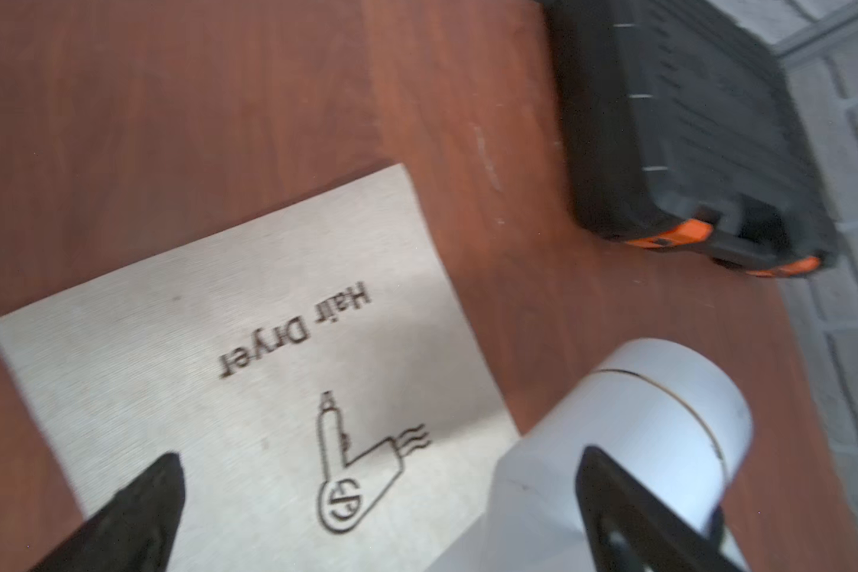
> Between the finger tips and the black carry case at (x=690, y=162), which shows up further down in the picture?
In the picture, the finger tips appear further down.
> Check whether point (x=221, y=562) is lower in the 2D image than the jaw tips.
Yes.
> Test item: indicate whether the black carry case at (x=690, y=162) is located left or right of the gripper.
The black carry case at (x=690, y=162) is positioned to the gripper's right.
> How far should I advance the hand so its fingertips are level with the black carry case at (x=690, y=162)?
Moving straight along its axis, the tool tip reaches the level of the black carry case at (x=690, y=162) after 9.5in.
